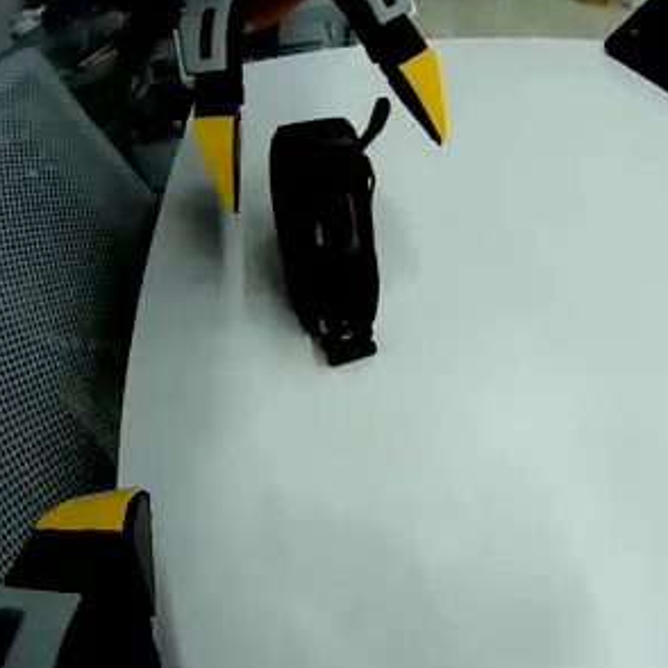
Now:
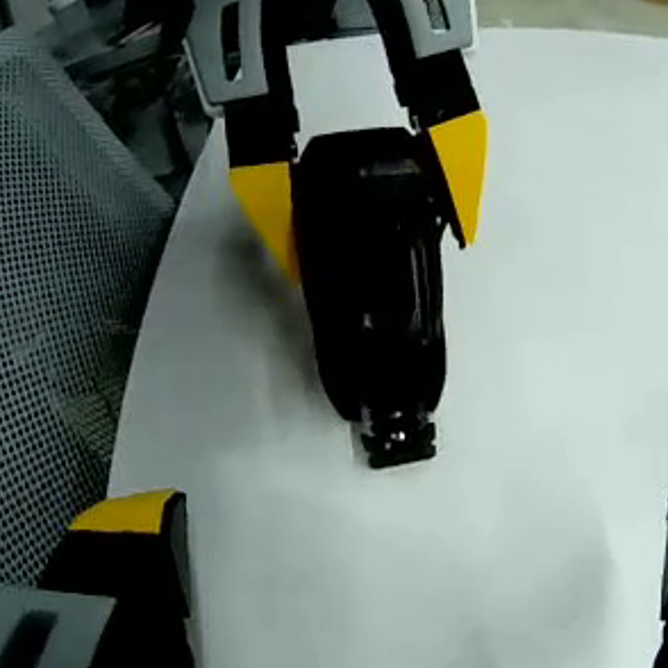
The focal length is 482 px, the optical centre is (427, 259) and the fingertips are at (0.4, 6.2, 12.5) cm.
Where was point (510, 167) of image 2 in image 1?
[435, 151]
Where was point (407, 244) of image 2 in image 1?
[345, 191]
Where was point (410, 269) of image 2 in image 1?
[351, 207]
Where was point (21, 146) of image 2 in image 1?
[36, 150]
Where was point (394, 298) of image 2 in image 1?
[336, 222]
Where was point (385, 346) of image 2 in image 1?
[336, 269]
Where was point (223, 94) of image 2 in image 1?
[198, 67]
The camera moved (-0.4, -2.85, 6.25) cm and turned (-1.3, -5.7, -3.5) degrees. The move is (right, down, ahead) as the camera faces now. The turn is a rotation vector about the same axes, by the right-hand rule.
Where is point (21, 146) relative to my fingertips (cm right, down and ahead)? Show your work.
In image 1: (36, 150)
Lens distortion: large, but it has little effect on this depth
Without the rotation = (36, 150) rotated by (1.3, 5.7, 3.5) degrees = (115, 126)
Shift in x = 115 − 21 = 94 px
Pixels from centre = 115 − 427 = -312 px
Depth = (focal length × move right − pixels from centre × move ahead) / shift = (482 × (-0.4) − (-312) × 6.25) / 94 = (-192.8 − (-1950)) / 94 = 1757.2 / 94 = 18.7 cm
Right of the camera ≈ -22.0 cm
Down from the camera ≈ -6.1 cm
Offset = (right, down, depth) − fingertips = (-22.0, -6.1, 18.7) − (0.4, 6.2, 12.5) = (-22.4, -12.3, 6.2) cm
Would the fingertips close on that exact spot? no
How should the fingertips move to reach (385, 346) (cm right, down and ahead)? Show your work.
In image 1: (336, 269)
Lens distortion: small
Without the rotation = (336, 269) rotated by (1.3, 5.7, 3.5) degrees = (385, 254)
Shift in y = 254 − 346 = -92 px
Pixels from centre = 254 − 259 = -5 px
Depth = (focal length × move down − pixels from centre × move ahead) / shift = (482 × (-2.85) − (-5) × 6.25) / (-92) = (-1373.7 − (-31.25)) / (-92) = -1342.45 / (-92) = 14.6 cm
Right of the camera = (x − centre x) × depth / focal length = (385 − 427) × 14.6 / 482 = -1.3 cm
Down from the camera = (y − centre y) × depth / focal length = (346 − 259) × 14.6 / 482 = 2.6 cm
Offset = (right, down, depth) − fingertips = (-1.3, 2.6, 14.6) − (0.4, 6.2, 12.5) = (-1.7, -3.6, 2.1) cm
Would the fingertips close on that exact spot? no
